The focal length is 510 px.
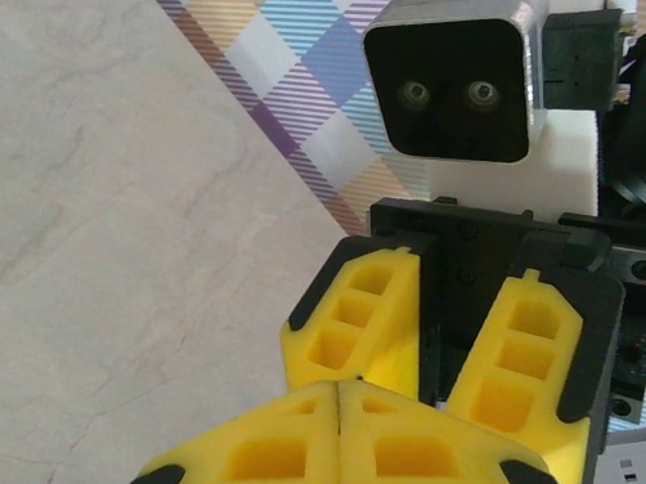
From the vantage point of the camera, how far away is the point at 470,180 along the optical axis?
0.159 m

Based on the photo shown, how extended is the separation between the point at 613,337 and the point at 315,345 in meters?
0.066

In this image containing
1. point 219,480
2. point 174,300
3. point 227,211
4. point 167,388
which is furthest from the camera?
point 227,211

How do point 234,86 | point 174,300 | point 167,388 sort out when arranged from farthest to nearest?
point 234,86, point 174,300, point 167,388

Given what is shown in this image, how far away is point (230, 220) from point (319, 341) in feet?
1.440

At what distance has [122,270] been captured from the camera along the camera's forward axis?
0.430 m

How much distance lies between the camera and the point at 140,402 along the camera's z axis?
1.266ft

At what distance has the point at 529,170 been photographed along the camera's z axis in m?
0.148

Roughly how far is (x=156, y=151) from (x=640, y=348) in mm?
482

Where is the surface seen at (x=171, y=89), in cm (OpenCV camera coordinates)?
(-17.8, -18.0, 59.1)

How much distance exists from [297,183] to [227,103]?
0.138m

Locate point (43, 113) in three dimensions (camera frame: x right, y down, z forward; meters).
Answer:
(-0.252, -0.116, 0.453)

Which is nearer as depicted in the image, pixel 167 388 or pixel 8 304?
pixel 8 304

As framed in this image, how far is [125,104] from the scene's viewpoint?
528 mm

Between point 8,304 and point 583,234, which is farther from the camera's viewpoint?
point 8,304

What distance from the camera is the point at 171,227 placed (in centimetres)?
48.8

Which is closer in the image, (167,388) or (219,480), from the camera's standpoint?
(219,480)

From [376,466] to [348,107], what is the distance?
2.177 ft

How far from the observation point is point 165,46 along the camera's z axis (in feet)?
2.048

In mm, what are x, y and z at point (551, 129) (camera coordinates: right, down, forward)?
(63, -31, 135)

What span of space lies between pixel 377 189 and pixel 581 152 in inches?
23.27

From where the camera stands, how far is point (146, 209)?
47.8cm

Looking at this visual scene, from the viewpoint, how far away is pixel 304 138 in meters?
0.739
